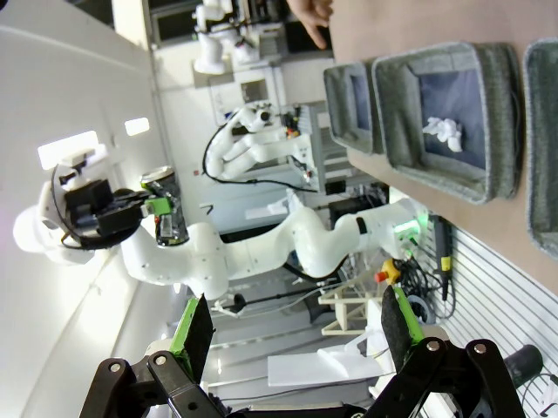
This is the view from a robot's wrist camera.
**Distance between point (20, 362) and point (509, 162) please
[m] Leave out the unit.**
2.204

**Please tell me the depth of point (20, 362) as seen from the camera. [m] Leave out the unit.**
1.251

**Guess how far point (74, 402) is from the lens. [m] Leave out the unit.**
1.592

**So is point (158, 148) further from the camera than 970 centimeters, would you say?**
No.

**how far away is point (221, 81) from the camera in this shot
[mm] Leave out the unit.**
5970

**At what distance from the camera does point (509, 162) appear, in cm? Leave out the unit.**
33.6

